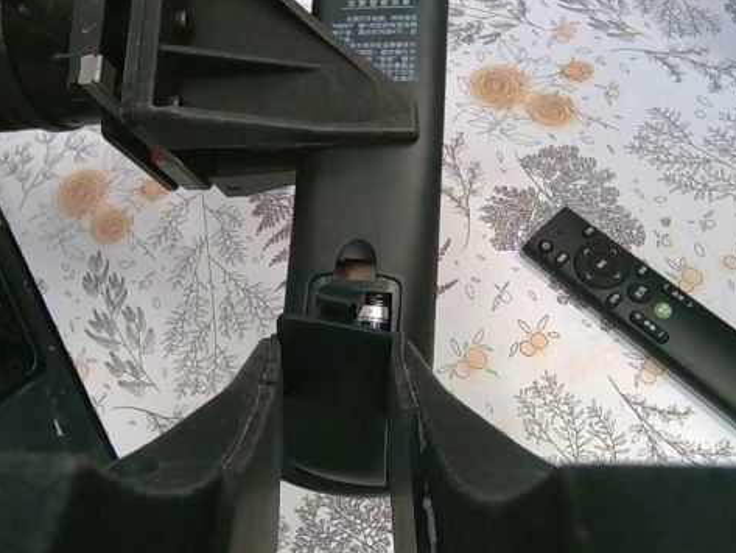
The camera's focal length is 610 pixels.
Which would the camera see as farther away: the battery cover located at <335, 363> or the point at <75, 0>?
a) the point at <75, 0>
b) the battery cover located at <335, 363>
a
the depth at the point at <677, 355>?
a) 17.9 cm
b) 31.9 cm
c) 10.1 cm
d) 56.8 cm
b
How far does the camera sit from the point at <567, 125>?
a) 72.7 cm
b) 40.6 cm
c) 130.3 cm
b
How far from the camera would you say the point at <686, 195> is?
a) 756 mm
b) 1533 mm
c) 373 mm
c
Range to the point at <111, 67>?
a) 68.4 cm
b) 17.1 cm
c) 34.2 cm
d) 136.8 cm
b
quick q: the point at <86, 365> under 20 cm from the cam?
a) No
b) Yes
a
